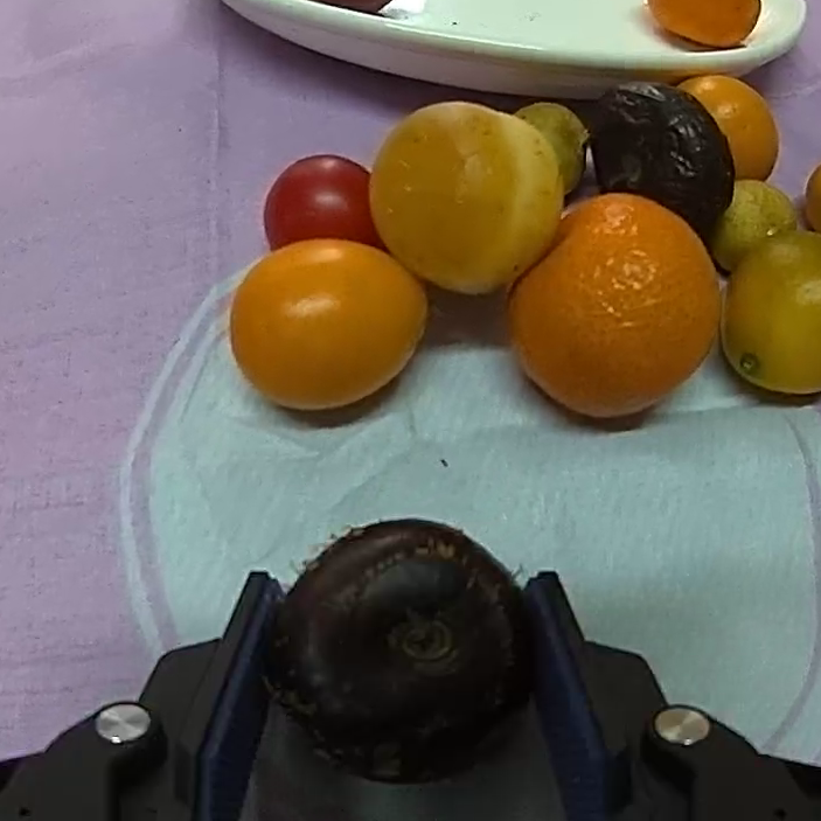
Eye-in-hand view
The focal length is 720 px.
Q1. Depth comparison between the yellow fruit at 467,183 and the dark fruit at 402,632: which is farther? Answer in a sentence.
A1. Out of the yellow fruit at 467,183 and the dark fruit at 402,632, the one further from the camera is the yellow fruit.

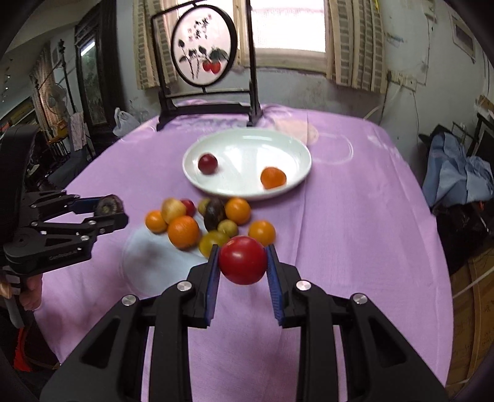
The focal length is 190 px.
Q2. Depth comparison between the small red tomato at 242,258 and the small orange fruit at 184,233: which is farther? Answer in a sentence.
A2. Out of the small red tomato at 242,258 and the small orange fruit at 184,233, the one further from the camera is the small orange fruit.

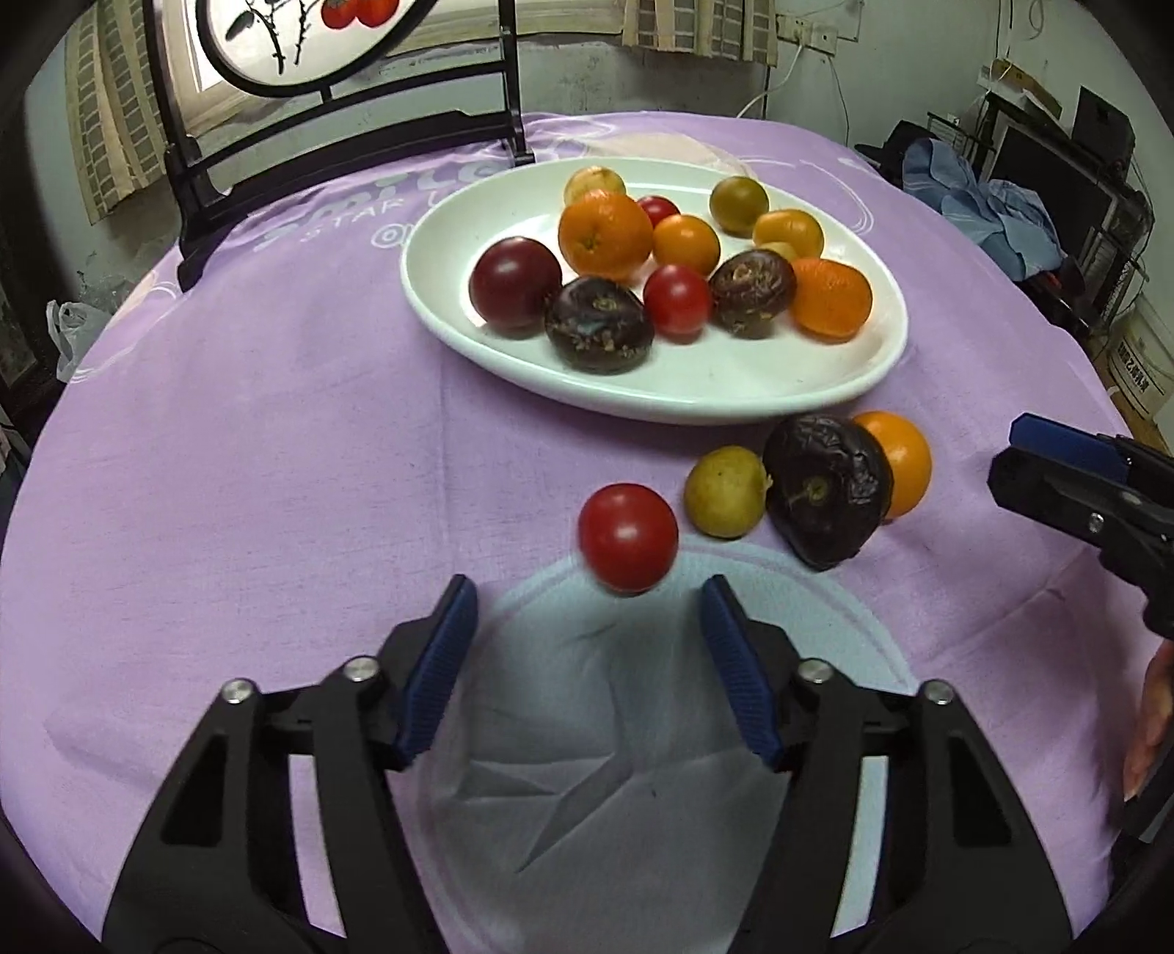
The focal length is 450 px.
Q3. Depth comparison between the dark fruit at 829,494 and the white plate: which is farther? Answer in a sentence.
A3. Out of the dark fruit at 829,494 and the white plate, the one further from the camera is the white plate.

